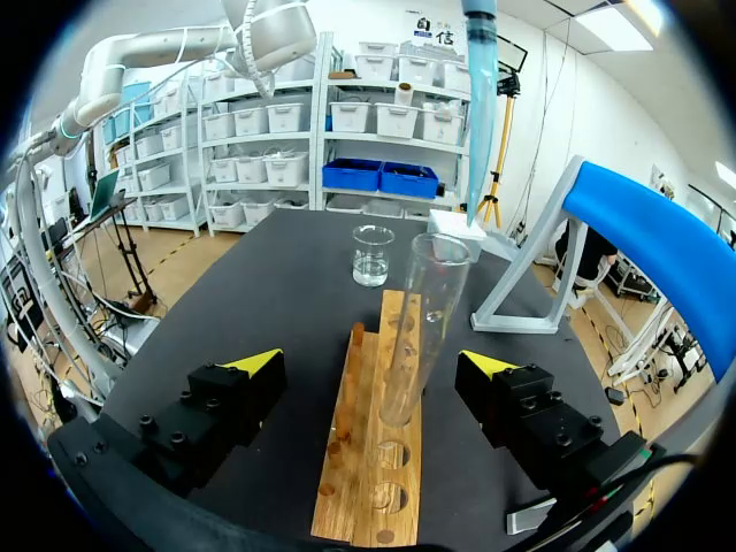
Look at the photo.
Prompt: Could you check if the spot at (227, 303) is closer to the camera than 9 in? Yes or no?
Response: no

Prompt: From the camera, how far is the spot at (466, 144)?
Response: roughly 1825 mm

